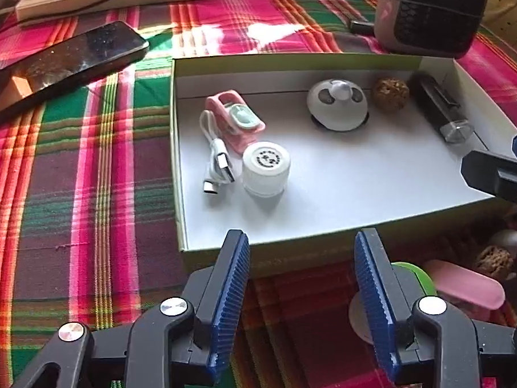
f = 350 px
1. Tell me the distance from the camera to the pink clip at x=238, y=125.
Options: 16 inches | 8 inches
8 inches
2. Looking at the pink clip at x=238, y=125, how wide is it? Report lengths in inches. Roughly is fine.
1 inch
3. Calculate the distance from the pink clip at x=238, y=125 to the black phone at x=70, y=63.
Options: 3 inches | 7 inches | 14 inches
7 inches
